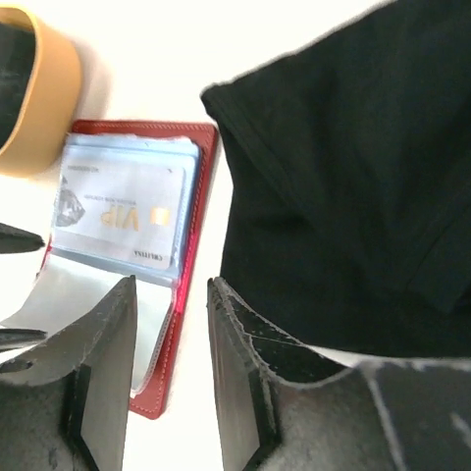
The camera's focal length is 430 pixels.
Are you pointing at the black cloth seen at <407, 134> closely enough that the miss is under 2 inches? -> No.
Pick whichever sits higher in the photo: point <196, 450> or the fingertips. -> The fingertips.
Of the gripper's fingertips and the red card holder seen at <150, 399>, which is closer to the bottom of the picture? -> The red card holder seen at <150, 399>.
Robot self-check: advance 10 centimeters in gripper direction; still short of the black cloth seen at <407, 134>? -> No.
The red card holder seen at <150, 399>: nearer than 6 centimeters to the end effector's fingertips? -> No.
